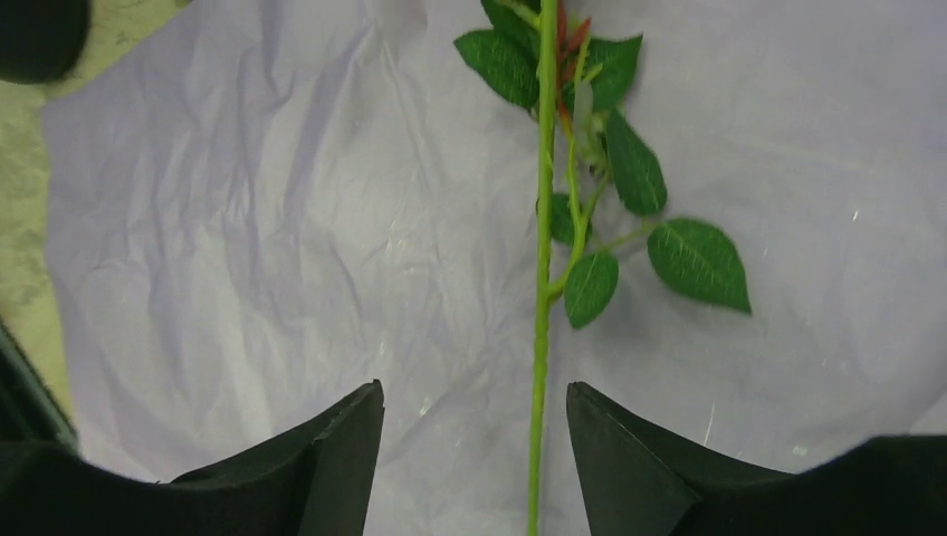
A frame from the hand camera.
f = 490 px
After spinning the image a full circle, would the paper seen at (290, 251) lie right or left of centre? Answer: Left
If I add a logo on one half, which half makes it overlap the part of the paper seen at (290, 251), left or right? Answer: Left
